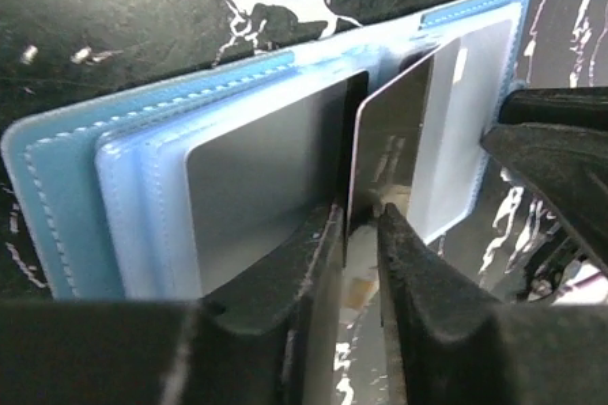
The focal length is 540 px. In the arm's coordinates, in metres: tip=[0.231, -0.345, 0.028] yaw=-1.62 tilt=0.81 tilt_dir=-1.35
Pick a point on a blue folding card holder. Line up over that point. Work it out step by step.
Blue folding card holder: at (99, 167)
Spot straight below the gripper: (357, 211)
Gap right in the image ≈ -0.055 m
Gap up in the image ≈ 0.046 m
Image right, in the arm's axes = (cos(yaw), sin(yaw)) = (cos(-1.62), sin(-1.62)) = (-0.049, -0.999)
Image up, in the arm's axes = (-sin(yaw), cos(yaw)) = (0.999, -0.049)
Move = gap right * image right + gap up * image up = -0.055 * (-0.049, -0.999) + 0.046 * (0.999, -0.049) = (0.049, 0.053) m
Target = tip + move = (0.231, -0.345) + (0.049, 0.053) = (0.280, -0.292) m
Distance to move = sqrt(0.049^2 + 0.053^2) = 0.072 m
Lined up already (within 0.02 m)? 0.072 >= 0.02, so no
